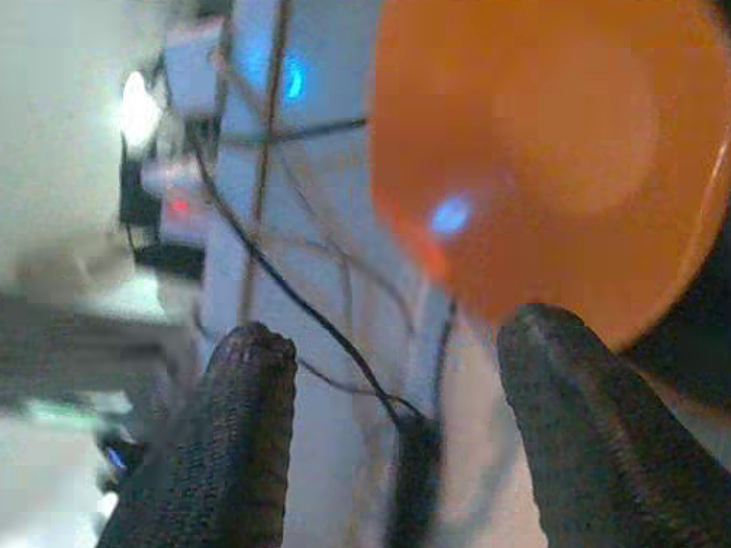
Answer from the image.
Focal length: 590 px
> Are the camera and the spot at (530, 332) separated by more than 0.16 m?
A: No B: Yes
A
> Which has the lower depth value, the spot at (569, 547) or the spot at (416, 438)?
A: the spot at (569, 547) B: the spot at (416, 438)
A
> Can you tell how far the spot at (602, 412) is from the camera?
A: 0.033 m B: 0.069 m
B
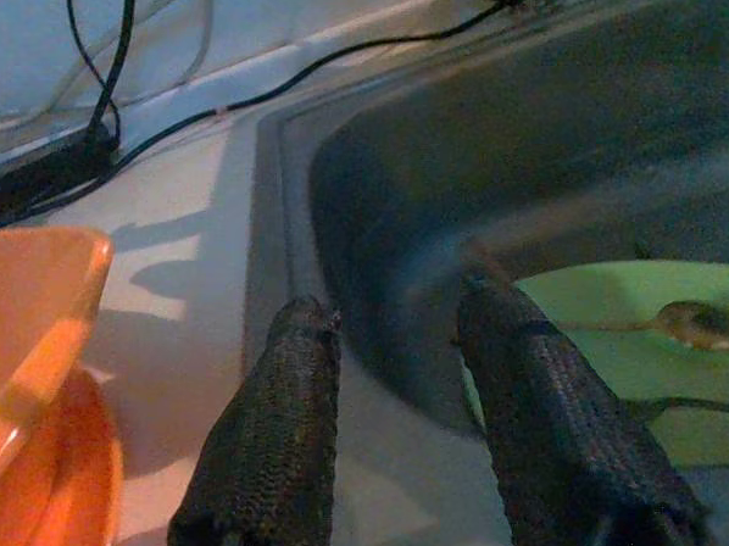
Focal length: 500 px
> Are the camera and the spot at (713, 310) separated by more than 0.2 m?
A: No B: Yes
B
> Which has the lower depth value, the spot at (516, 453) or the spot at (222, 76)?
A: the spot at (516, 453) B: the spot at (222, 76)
A
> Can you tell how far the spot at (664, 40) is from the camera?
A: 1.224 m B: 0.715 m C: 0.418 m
C
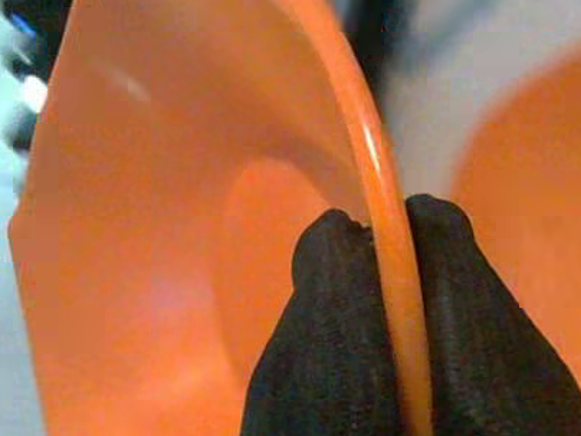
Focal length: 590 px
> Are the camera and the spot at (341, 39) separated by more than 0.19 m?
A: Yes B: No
B
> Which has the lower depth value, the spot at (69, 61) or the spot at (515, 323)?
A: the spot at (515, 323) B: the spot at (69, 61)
A
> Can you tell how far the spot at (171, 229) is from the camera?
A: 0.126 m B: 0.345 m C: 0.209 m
C
